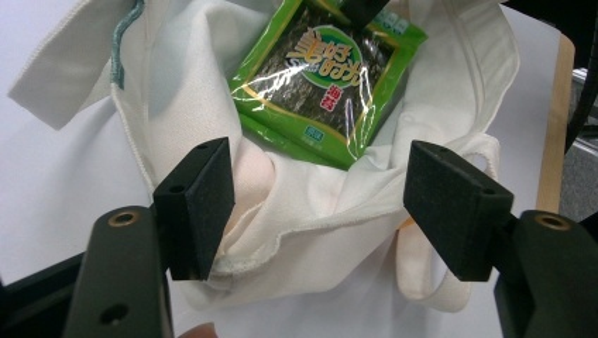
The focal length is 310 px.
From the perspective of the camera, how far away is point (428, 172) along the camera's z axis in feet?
0.32

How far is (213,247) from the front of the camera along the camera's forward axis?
9.1 centimetres

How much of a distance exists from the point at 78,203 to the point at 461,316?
254mm

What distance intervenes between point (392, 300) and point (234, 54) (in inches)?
7.56

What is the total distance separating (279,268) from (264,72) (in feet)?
0.46

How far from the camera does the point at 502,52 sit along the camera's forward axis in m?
0.21

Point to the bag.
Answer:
[318, 231]

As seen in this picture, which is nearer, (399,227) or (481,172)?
(481,172)

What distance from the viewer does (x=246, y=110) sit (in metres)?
0.21

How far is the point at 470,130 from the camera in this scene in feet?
0.66

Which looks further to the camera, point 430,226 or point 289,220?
point 289,220

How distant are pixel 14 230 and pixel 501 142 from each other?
1.186 feet

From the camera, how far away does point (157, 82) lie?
0.469ft

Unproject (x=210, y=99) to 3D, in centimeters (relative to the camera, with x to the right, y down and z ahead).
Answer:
(-4.4, -3.5, 15.2)

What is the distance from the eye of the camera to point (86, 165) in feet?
0.67

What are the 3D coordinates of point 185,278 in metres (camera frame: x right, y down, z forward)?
(-0.030, 0.029, 0.081)

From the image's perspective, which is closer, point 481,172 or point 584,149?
point 481,172

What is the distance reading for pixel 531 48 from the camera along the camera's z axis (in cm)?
34.1
